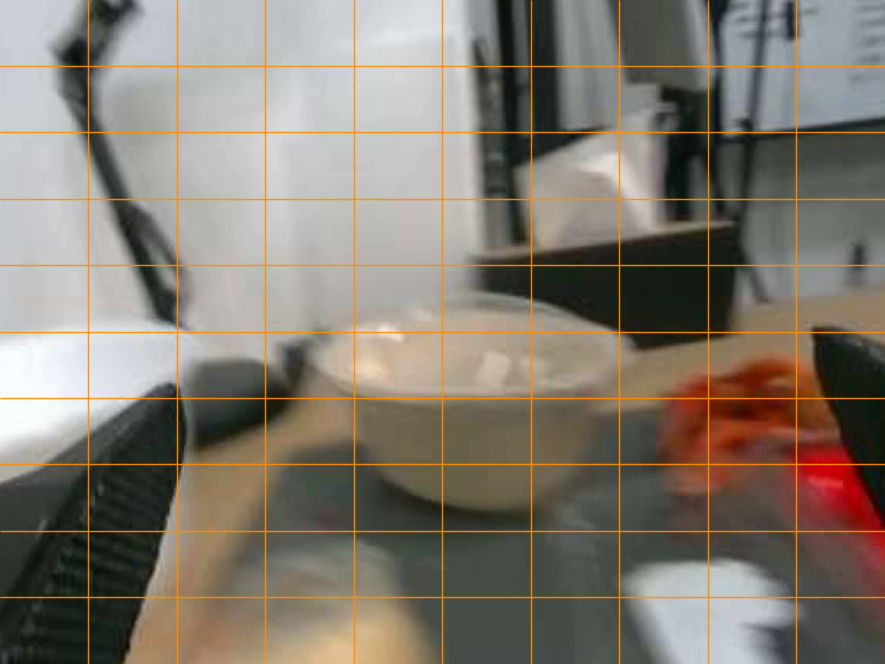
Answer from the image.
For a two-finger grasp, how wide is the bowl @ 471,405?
Roughly 0.132 metres.
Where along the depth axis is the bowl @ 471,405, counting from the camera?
Roughly 0.391 metres.
